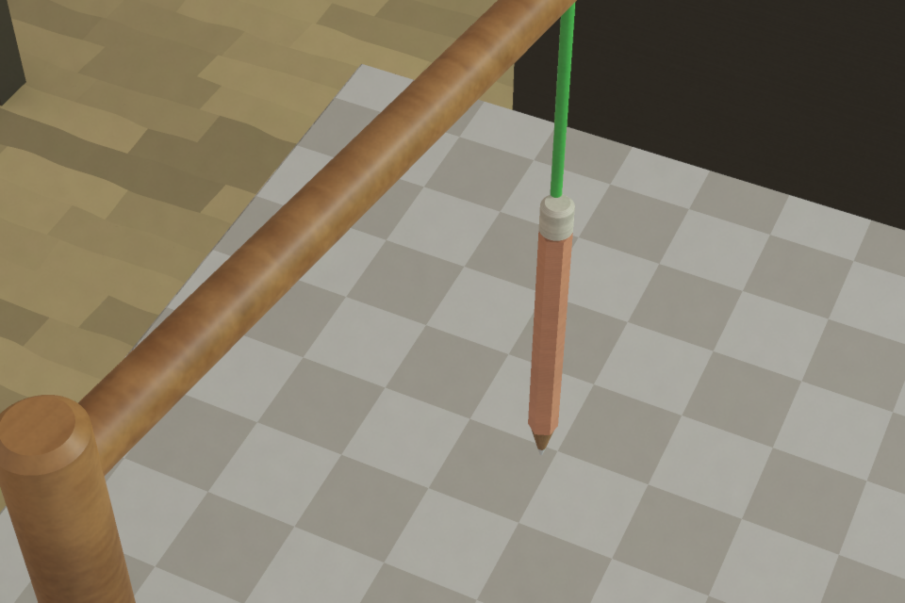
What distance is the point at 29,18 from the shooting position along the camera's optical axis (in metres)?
2.38

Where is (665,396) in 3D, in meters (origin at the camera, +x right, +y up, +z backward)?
(0.098, -0.044, -0.775)

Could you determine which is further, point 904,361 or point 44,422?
point 904,361

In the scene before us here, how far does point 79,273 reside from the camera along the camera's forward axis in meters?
2.04

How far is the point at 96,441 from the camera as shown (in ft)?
0.81

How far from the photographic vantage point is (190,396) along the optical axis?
77.4 centimetres

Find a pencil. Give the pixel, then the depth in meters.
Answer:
[550, 316], 0.395 meters

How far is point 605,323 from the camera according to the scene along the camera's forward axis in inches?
31.73

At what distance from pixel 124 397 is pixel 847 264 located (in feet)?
2.07

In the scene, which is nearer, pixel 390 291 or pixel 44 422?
pixel 44 422

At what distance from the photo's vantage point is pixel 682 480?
0.74 metres

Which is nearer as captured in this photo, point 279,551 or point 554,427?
point 554,427

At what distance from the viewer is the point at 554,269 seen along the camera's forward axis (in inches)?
15.10

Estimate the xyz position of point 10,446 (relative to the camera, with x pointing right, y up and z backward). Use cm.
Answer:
(-6.2, -2.0, -23.7)

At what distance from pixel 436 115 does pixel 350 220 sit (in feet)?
0.09

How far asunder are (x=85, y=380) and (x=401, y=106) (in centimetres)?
168.4

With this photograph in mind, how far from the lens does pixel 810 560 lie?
71.3 cm
